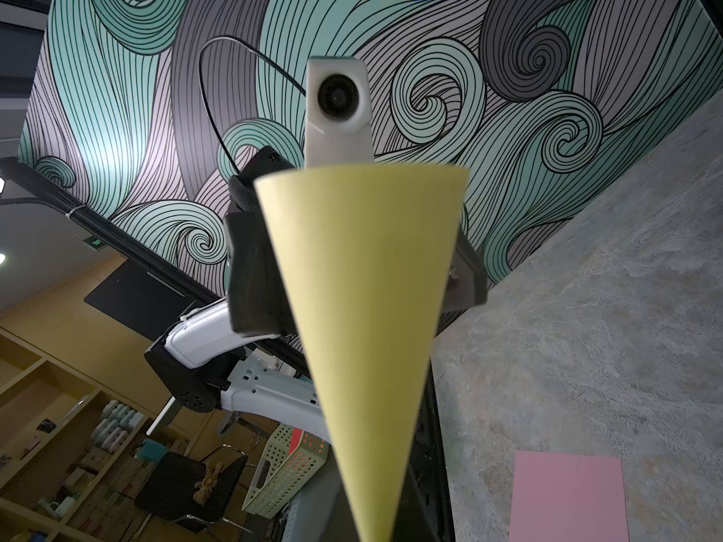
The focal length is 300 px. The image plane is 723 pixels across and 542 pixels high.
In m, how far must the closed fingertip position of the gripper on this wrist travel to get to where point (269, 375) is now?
0.422

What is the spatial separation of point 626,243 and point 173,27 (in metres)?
0.829

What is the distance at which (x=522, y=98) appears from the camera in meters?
0.540

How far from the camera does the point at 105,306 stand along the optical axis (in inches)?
30.80

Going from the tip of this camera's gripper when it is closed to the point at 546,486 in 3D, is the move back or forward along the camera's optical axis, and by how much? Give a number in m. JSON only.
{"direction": "forward", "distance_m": 0.245}

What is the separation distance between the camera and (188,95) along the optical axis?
0.602 metres

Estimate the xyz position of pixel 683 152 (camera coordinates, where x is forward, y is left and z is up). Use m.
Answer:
(0.441, -0.485, 0.167)

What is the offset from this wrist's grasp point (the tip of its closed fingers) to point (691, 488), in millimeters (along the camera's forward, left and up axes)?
(153, -274, -121)

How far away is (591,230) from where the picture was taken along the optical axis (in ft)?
1.658

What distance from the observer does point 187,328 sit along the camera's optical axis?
367 millimetres

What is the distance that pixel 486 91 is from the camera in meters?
0.541

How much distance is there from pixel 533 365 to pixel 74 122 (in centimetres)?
97.5

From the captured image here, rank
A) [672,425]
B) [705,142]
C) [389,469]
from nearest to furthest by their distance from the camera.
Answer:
[389,469] < [672,425] < [705,142]

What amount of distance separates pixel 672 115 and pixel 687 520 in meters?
0.610

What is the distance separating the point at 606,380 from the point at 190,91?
806 millimetres

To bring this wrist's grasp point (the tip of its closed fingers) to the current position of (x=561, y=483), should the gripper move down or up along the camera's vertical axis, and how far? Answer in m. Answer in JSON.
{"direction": "down", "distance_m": 0.168}

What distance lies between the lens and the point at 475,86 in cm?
53.9

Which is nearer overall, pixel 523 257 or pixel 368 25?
pixel 368 25

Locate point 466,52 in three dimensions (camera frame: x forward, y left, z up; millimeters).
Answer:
(519, -183, 354)

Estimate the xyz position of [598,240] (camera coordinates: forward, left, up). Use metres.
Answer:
(0.482, -0.384, 0.046)

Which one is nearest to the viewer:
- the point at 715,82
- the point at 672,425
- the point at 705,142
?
the point at 672,425

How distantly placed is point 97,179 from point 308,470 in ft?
2.650

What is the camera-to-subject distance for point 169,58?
0.577m

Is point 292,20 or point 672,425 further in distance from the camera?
point 292,20

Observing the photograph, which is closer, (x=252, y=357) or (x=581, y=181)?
(x=252, y=357)

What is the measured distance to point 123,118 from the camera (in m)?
0.636

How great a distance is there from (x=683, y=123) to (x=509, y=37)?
30.7 centimetres
